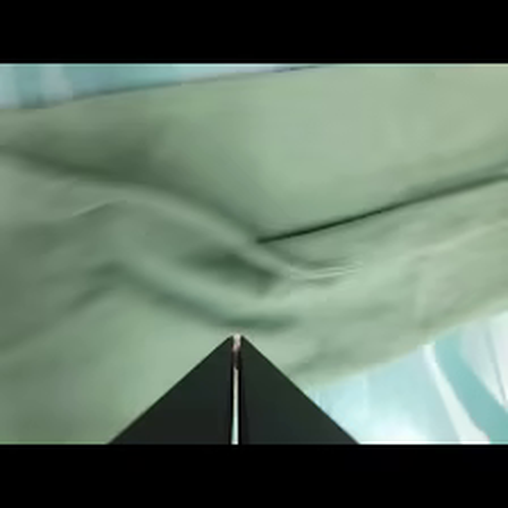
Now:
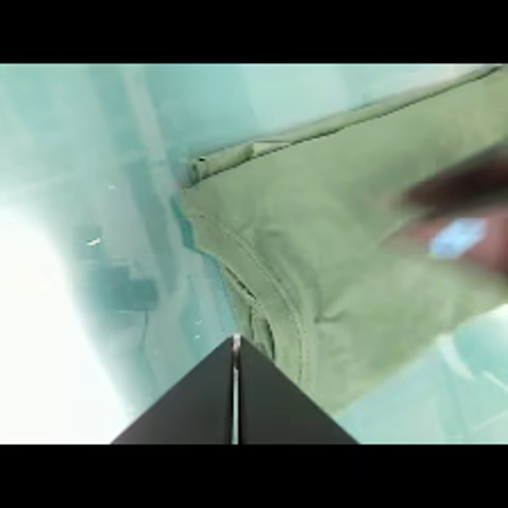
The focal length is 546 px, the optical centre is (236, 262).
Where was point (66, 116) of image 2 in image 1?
out of view
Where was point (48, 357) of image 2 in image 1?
out of view
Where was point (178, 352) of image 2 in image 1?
out of view
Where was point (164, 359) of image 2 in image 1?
out of view
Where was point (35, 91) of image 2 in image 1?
out of view
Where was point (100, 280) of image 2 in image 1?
out of view
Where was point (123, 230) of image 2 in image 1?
out of view
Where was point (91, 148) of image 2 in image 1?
out of view
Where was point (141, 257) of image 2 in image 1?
out of view
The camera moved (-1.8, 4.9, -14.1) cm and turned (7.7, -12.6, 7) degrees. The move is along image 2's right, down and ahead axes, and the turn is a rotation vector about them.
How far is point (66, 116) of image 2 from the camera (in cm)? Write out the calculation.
Match in image 1: out of view, so can't triangulate
Estimated depth: about 39.5 cm
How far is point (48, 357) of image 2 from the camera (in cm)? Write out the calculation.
Match in image 1: out of view, so can't triangulate
Estimated depth: about 40.2 cm
